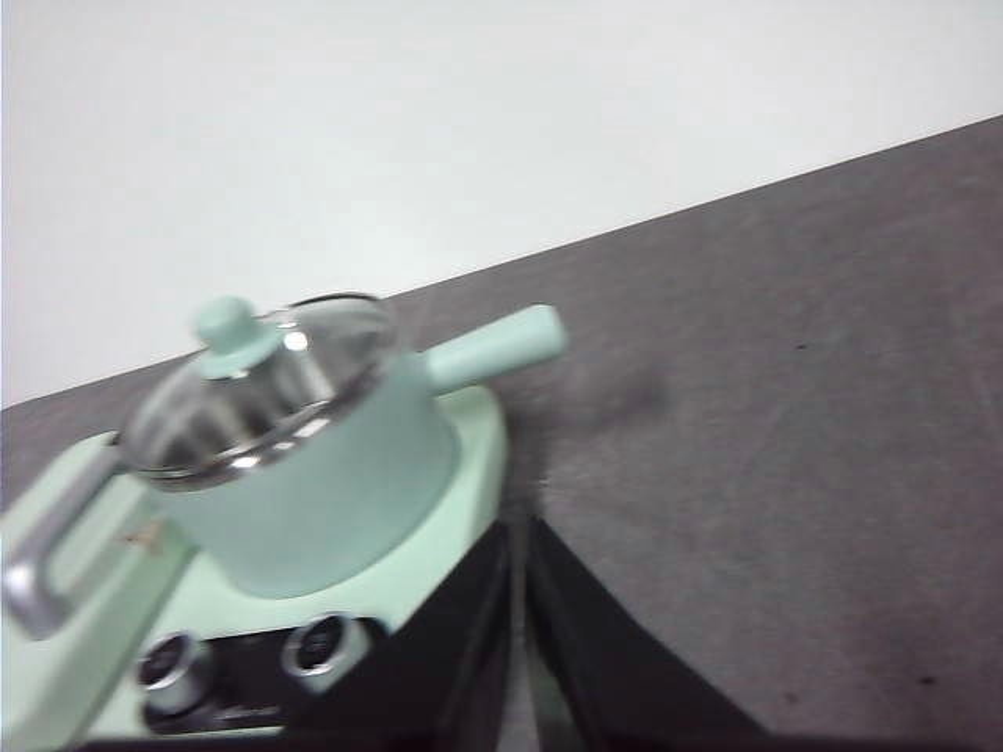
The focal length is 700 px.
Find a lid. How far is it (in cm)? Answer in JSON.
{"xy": [273, 376], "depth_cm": 36.3}
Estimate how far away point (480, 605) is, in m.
0.091
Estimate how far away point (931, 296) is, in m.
0.467
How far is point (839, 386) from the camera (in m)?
0.430
